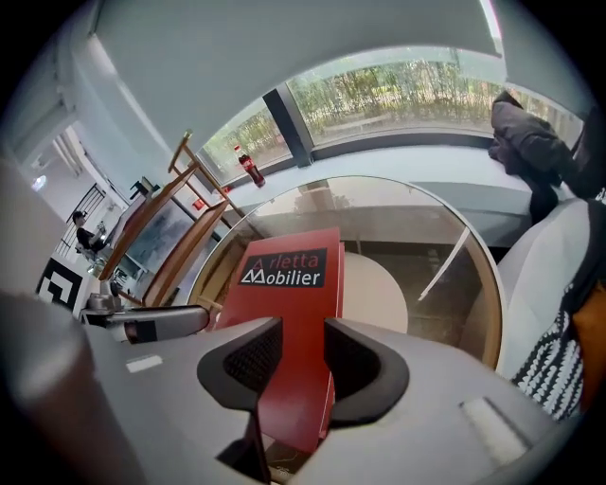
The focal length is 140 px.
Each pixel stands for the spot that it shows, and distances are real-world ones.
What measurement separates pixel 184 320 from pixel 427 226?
37.4cm

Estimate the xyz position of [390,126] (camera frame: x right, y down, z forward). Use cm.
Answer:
(38.5, -52.8, 46.8)

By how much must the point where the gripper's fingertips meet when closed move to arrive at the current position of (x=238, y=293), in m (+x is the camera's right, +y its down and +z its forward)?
(-0.086, 0.015, 0.084)

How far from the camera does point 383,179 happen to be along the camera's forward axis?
0.277 metres

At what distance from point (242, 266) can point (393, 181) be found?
0.335 meters

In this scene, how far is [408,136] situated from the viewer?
415mm

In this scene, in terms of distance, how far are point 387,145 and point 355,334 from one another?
2.296 feet

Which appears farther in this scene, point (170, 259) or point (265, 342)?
point (170, 259)

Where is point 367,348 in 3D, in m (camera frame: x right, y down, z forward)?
(0.034, 0.054, 0.064)

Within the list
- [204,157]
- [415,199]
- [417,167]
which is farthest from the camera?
[204,157]

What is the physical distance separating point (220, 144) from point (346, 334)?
4.025 ft

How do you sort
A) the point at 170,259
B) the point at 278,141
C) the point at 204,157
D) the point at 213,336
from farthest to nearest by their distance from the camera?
the point at 204,157
the point at 278,141
the point at 170,259
the point at 213,336

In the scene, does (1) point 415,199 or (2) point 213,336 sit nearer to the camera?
(2) point 213,336

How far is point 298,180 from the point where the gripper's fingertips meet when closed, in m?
0.581

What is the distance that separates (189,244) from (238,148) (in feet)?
1.621

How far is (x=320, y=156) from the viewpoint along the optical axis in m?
0.629

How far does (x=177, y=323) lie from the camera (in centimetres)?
10.3

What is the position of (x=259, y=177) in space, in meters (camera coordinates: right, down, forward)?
(-0.228, -0.359, 0.698)

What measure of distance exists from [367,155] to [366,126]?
18.3cm

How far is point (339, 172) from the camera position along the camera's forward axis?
1.619ft

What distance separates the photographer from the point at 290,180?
620 mm

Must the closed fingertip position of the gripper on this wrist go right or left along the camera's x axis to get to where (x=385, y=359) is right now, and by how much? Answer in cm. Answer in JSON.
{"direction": "right", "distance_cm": 4.6}

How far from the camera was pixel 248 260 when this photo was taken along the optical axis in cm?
22.6

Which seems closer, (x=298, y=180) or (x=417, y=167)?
(x=417, y=167)

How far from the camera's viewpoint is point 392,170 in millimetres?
381

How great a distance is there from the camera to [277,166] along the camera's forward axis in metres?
0.754

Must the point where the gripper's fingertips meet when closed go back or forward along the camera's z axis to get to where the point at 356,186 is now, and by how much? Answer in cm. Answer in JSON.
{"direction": "forward", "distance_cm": 21.4}
